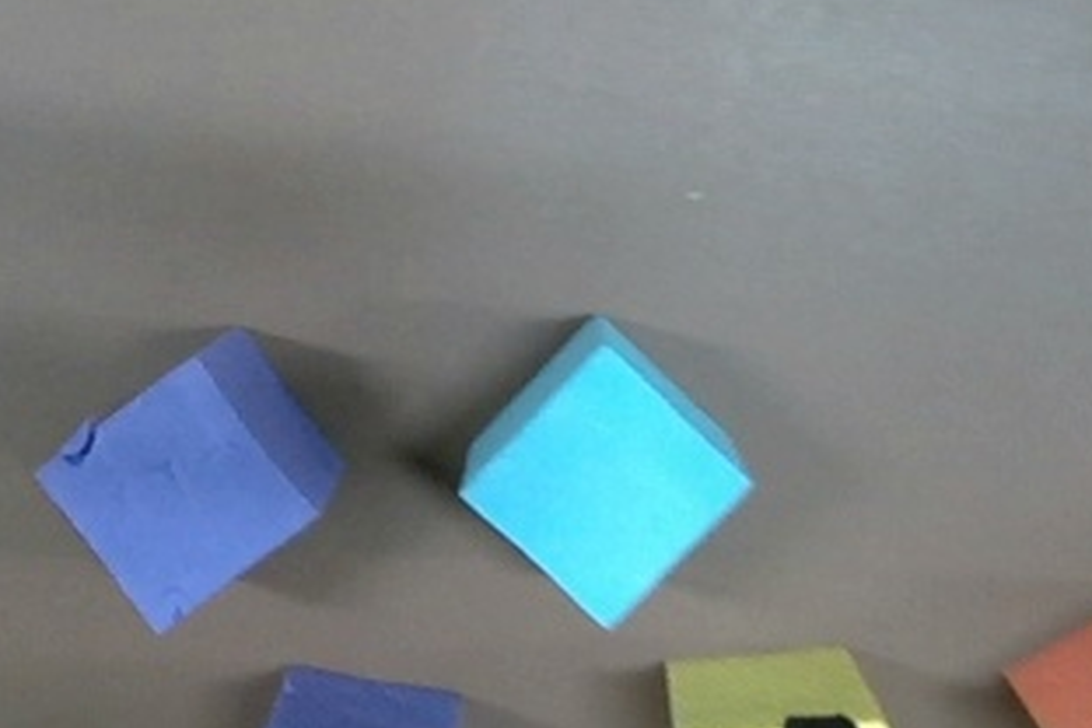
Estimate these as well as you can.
If a person has spotted the light blue block located at [603, 474], is looking leftward in the picture the right advice for finding the purple block located at [183, 484]? Yes
If the aim is to nudge the purple block located at [183, 484] so it ends up nearer the light blue block located at [603, 474], should the gripper contact the purple block located at [183, 484] on its left or right side from the camera's perspective? Left
